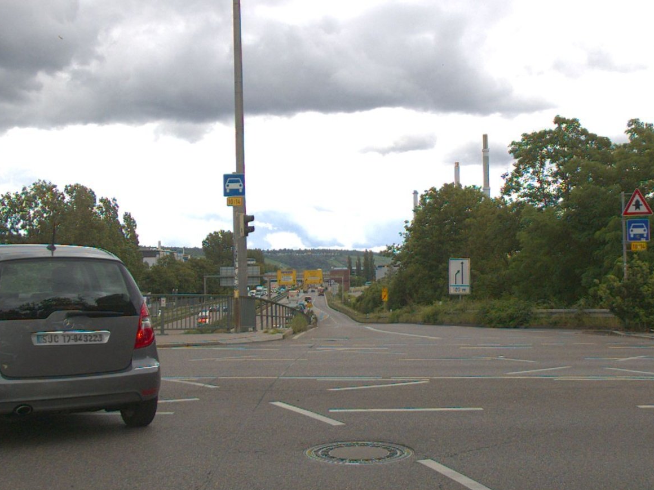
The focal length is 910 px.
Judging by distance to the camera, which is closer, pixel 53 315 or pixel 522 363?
pixel 53 315

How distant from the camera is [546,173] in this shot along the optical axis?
5512 centimetres

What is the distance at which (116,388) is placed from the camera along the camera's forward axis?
7046 millimetres

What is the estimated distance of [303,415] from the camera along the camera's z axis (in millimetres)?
8503

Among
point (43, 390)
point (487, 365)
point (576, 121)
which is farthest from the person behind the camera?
point (576, 121)

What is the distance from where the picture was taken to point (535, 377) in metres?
11.5

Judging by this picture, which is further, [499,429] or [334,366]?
[334,366]

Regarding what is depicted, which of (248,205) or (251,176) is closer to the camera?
(251,176)

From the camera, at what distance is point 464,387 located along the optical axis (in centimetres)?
1028

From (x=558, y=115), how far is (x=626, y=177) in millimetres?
16705

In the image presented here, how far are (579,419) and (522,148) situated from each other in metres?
47.2

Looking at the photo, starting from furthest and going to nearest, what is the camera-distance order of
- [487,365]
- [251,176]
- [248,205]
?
[248,205], [251,176], [487,365]

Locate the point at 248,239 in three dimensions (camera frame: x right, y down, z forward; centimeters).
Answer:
(-239, -17, 2785)

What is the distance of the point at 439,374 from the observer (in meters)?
12.0

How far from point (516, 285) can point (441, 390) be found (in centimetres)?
4796

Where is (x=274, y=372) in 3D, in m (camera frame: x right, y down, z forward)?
(-0.73, 1.68, 12.63)

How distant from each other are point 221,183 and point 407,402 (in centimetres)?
1650

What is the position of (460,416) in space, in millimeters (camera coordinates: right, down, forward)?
(1227, 1496, 8317)

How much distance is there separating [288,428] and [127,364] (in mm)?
1501

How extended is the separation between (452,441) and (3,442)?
3.54m

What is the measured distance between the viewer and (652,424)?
7768 millimetres

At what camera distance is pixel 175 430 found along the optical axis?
25.7 ft

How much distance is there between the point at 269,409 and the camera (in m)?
8.95
